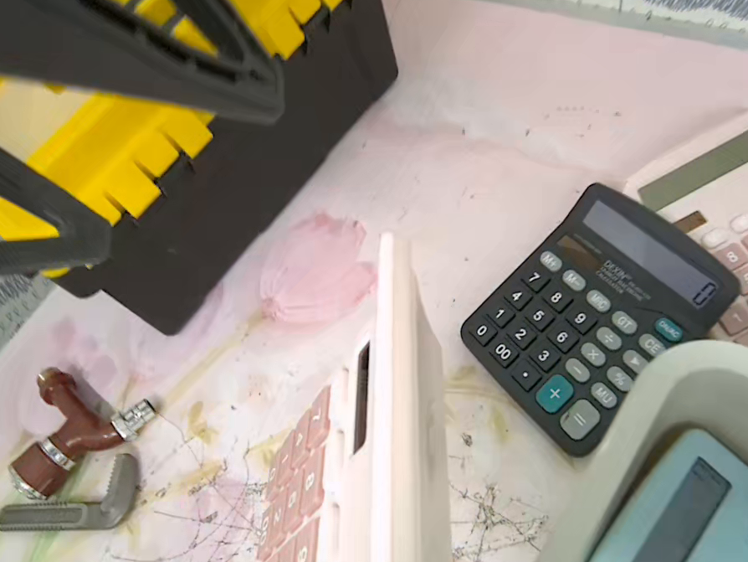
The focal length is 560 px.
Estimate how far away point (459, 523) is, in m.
0.360
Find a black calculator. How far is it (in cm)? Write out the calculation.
Location: (621, 287)
Endpoints: (518, 401), (676, 229)
Apparent size = sqrt((676 - 518)^2 + (401 - 229)^2) = 234 px
True size ≈ 14.7 cm
Distance from the camera = focal length * true size / apparent size = 560 * 14.7 / 234 = 35.2 cm
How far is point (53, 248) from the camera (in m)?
0.186
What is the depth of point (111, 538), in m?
0.418
